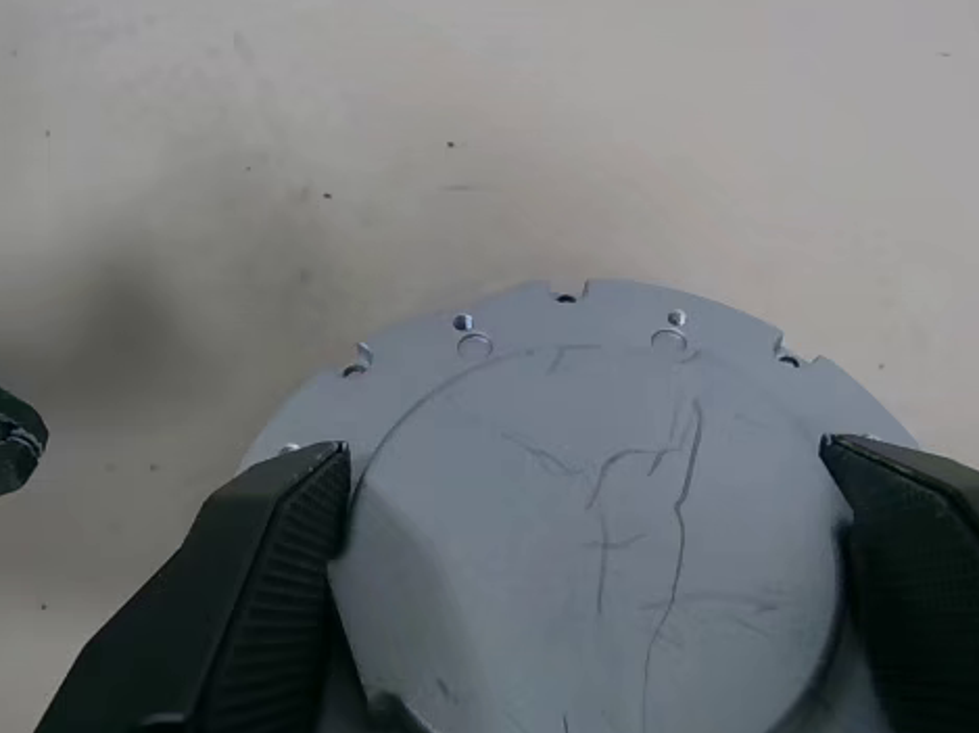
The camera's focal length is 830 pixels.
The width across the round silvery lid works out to 6.7 cm.
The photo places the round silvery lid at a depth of 8.7 cm.
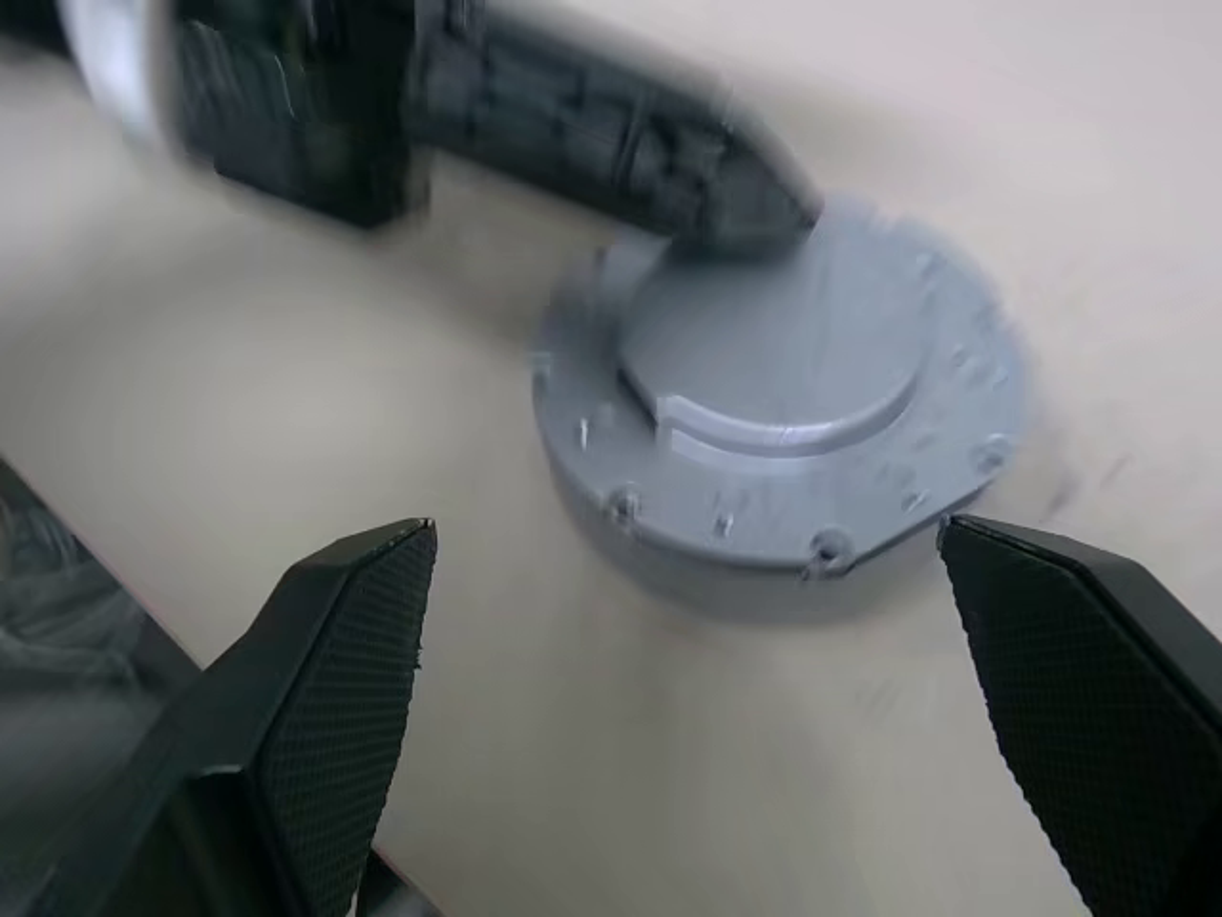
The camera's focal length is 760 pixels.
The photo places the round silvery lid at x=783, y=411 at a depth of 13.5 cm.
